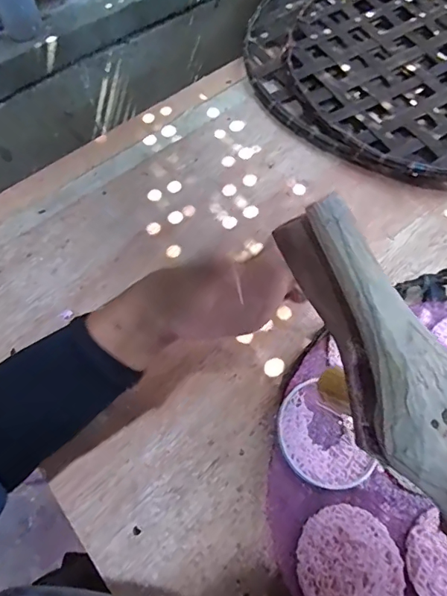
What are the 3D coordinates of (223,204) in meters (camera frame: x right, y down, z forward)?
(0.000, -0.107, 0.509)

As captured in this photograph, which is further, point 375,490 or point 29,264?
point 29,264

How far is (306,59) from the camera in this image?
55.6 cm

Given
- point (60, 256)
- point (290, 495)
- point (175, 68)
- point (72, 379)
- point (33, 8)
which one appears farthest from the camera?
point (175, 68)

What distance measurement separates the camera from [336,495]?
39.9 cm

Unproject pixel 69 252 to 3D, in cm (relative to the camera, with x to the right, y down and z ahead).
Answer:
(-16.5, -4.9, 48.0)

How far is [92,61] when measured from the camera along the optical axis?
754 millimetres

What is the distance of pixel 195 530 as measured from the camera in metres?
0.40

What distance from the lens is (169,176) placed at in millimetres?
517

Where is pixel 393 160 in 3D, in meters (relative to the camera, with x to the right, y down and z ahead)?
(0.187, -0.152, 0.496)

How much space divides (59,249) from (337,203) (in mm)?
330

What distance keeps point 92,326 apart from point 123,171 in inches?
9.48

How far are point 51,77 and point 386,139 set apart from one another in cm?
55.9

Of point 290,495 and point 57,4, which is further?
point 57,4

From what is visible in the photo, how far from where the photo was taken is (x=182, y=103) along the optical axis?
0.55 m

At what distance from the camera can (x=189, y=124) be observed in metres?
0.55

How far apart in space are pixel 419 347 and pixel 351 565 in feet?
0.69

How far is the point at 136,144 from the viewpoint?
0.53 metres

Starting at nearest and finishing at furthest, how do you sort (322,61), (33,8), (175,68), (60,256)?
(60,256) → (322,61) → (33,8) → (175,68)

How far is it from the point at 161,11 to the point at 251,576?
2.705ft

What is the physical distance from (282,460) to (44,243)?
31.8 centimetres

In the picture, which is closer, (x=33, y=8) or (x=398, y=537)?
(x=398, y=537)

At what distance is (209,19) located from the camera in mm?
828
